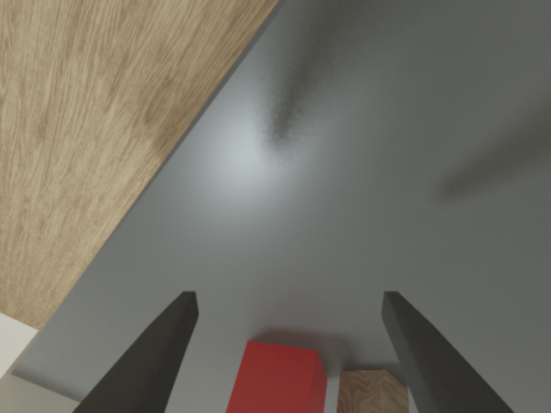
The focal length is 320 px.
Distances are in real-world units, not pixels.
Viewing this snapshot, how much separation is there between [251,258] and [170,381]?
92 mm

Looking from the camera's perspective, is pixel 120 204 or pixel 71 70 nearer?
pixel 71 70

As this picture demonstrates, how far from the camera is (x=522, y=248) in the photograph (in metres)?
0.127

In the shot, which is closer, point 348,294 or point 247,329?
point 348,294

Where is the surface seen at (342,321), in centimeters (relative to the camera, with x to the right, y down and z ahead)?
(4.2, 7.3, 20.1)

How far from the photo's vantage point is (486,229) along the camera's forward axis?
0.124 meters

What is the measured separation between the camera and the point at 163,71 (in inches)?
39.59

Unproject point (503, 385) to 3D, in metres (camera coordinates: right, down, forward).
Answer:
(0.149, 0.118, 0.209)

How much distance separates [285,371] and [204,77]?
94.0 centimetres

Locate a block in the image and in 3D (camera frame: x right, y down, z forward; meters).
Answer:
(371,392), at (0.068, 0.133, 0.227)

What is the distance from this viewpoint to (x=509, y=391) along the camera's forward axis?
0.213m

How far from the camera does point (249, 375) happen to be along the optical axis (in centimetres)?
23.9

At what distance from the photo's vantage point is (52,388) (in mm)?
746

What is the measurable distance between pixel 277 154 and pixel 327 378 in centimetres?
23.1

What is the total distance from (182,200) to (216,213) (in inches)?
0.71

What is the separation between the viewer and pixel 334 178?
12.5 centimetres

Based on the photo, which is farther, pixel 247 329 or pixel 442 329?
pixel 247 329

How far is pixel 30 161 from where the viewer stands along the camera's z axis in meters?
1.491
